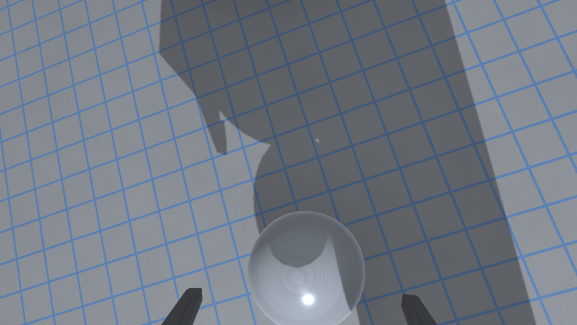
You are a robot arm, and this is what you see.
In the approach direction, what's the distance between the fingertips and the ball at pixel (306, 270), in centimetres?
Around 0.5 centimetres to go.

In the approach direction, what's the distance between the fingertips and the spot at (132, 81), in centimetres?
Around 9.4 centimetres to go.

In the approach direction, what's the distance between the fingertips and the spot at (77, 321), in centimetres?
Around 4.3 centimetres to go.

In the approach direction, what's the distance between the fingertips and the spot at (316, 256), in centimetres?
Around 0.8 centimetres to go.

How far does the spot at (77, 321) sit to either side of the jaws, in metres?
Estimate: 0.104 metres to the left.

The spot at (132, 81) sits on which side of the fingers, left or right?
Left for the spot at (132, 81).

